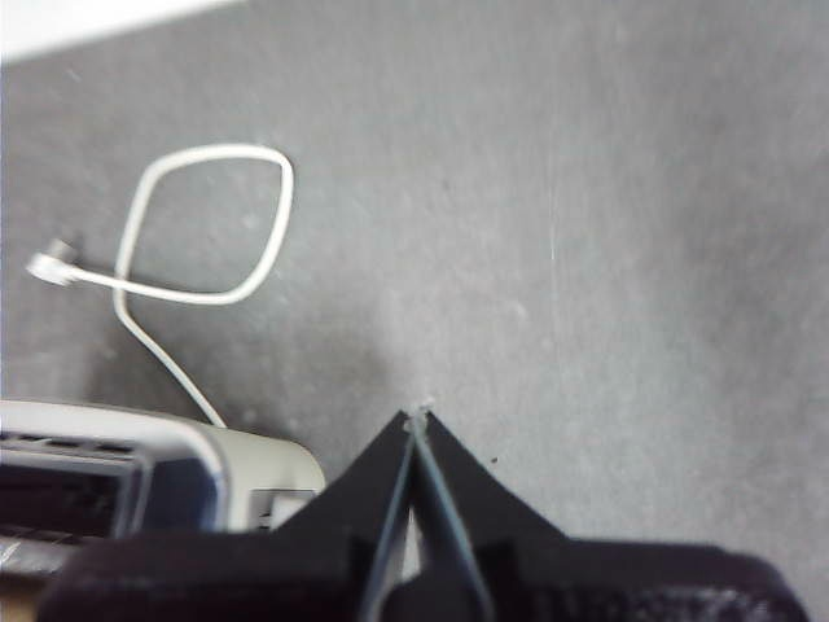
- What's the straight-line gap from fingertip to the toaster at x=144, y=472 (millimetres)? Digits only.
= 235
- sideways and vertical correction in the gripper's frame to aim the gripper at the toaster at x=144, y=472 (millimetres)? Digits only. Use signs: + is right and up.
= [-146, -118]
